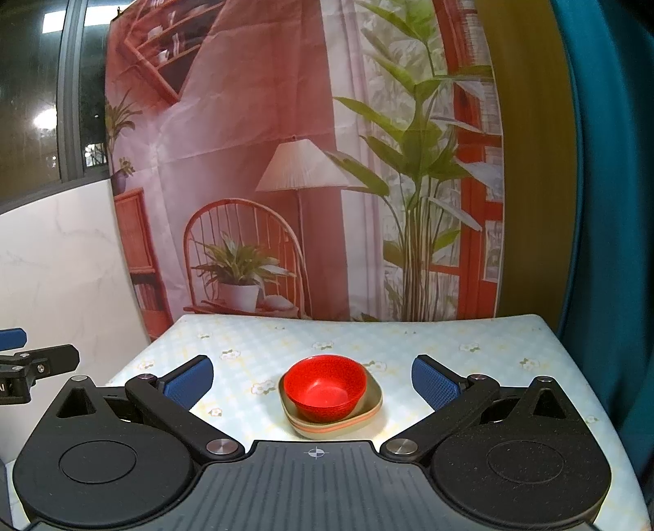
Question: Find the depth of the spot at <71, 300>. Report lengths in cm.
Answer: 96.8 centimeters.

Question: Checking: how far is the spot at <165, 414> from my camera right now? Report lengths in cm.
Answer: 6.6 centimeters.

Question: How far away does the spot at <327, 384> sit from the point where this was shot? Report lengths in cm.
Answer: 47.6 centimeters.

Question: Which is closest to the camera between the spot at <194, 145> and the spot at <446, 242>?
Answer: The spot at <446, 242>.

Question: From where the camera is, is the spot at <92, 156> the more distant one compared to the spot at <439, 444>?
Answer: Yes.

